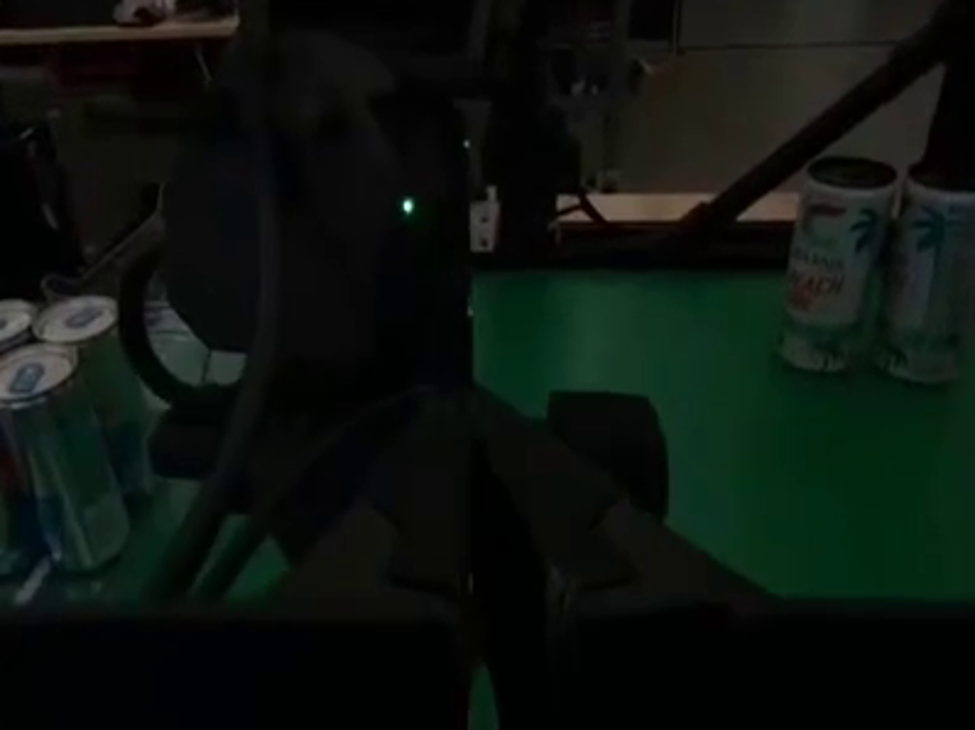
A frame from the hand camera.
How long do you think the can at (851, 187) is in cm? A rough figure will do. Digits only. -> 16
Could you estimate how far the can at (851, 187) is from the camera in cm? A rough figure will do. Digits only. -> 53
